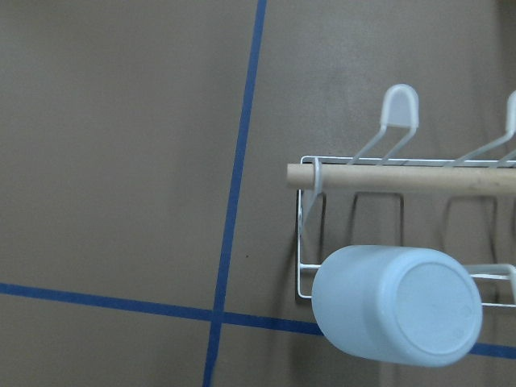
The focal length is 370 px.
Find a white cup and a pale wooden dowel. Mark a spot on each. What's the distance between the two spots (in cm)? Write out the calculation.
White cup: at (404, 305), depth ~ 18.3 cm
Pale wooden dowel: at (468, 181), depth ~ 18.0 cm
Offset in the image plane ~ 6.8 cm
Depth offset = 18.3 - 18.0 = 0.3 cm
Distance = sqrt(offset in the image plane**2 + depth offset**2) = sqrt(6.8**2 + 0.3**2) = 6.8 cm
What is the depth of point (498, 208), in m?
0.35
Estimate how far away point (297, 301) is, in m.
0.34
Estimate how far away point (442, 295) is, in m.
0.18
